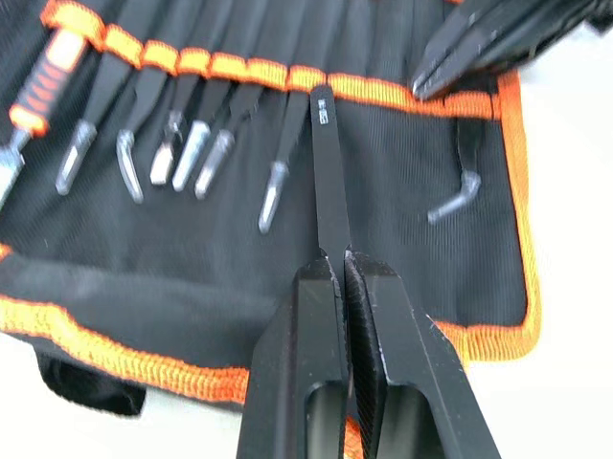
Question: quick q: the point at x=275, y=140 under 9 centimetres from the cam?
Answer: no

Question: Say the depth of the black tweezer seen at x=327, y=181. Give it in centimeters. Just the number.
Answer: 11.9

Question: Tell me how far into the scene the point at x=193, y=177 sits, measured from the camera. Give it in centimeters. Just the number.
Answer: 13.6

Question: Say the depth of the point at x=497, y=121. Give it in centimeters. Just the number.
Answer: 14.4

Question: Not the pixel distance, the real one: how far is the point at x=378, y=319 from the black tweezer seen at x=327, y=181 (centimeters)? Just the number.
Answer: 6.1

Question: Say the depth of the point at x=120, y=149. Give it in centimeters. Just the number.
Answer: 13.5

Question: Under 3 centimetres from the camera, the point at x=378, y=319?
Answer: no

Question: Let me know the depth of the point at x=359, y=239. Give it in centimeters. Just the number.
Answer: 12.7

